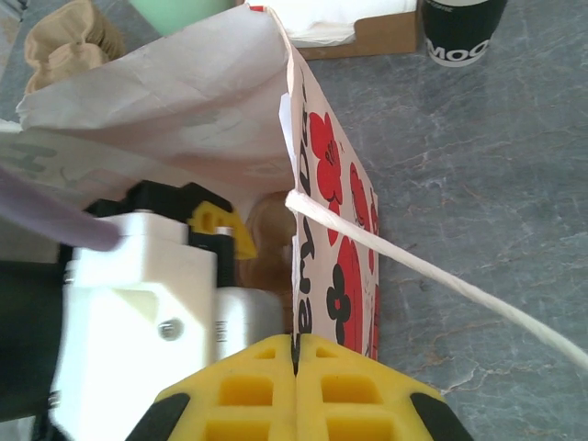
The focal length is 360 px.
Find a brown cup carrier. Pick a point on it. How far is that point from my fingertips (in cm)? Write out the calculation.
Where the fingertips would meet: at (299, 352), depth ~ 9.3 cm
Brown cup carrier: at (80, 43), depth ~ 43.6 cm
Forward = object depth - fingertip depth = 43.6 - 9.3 = 34.3 cm
Right of the fingertips ~ -26.7 cm
Down from the fingertips ~ -24.9 cm
Total distance = sqrt(forward**2 + right**2 + down**2) = sqrt(34.3**2 + (-26.7)**2 + (-24.9)**2) = 50.1 cm
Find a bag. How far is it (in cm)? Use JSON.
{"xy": [217, 106], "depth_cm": 15.5}
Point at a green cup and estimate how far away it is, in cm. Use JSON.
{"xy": [168, 16], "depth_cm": 41.3}
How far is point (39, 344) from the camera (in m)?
0.118
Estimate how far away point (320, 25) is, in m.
0.395
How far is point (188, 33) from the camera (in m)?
0.119
